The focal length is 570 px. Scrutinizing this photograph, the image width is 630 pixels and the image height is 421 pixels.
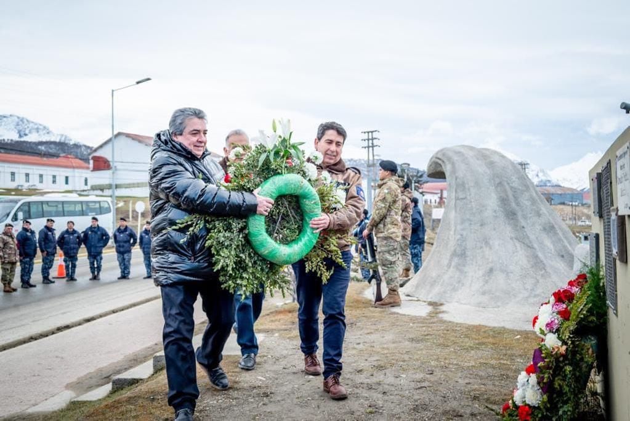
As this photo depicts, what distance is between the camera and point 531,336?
6.61 meters

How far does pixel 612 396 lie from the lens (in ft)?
10.7

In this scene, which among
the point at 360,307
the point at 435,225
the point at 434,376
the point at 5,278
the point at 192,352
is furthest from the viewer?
the point at 435,225

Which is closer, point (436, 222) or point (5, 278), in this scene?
point (5, 278)

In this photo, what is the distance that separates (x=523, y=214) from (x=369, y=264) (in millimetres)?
2997

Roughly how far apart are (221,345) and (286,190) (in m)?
1.38

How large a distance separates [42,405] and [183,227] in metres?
2.47

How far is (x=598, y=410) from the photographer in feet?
12.1

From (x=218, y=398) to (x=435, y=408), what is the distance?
1636 mm

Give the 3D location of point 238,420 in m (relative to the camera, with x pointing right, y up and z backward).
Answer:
(-0.52, -1.44, -3.88)

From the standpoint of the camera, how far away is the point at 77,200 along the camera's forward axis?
116 ft

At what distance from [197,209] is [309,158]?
42.8 inches

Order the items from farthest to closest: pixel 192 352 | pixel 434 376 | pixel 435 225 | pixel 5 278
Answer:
pixel 435 225 → pixel 5 278 → pixel 434 376 → pixel 192 352

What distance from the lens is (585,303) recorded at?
3643 millimetres

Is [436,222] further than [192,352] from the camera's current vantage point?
Yes

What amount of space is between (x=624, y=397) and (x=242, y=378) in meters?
3.10

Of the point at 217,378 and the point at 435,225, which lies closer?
the point at 217,378

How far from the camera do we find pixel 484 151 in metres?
11.1

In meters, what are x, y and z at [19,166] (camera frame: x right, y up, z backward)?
(-35.29, 5.29, -67.50)

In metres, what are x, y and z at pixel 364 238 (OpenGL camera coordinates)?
(0.85, -0.47, -9.66)

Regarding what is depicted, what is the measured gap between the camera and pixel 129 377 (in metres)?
5.46

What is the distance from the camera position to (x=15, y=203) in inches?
1095

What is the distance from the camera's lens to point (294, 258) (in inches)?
160
